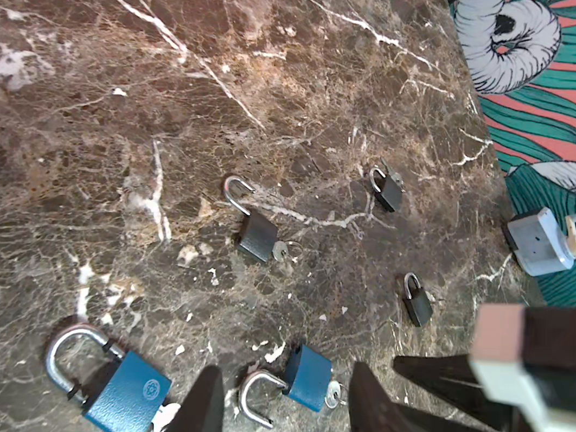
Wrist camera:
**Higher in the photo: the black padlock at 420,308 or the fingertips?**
The black padlock at 420,308.

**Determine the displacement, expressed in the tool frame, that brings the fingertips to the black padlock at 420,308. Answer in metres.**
Right: 0.155 metres, down: 0.214 metres, forward: 0.231 metres.

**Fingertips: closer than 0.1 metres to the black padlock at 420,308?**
No.

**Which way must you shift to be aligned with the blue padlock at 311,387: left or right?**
Right.

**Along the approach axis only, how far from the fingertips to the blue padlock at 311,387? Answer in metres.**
0.122 metres.

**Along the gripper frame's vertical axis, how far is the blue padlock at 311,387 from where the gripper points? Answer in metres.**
Down: 0.178 metres.

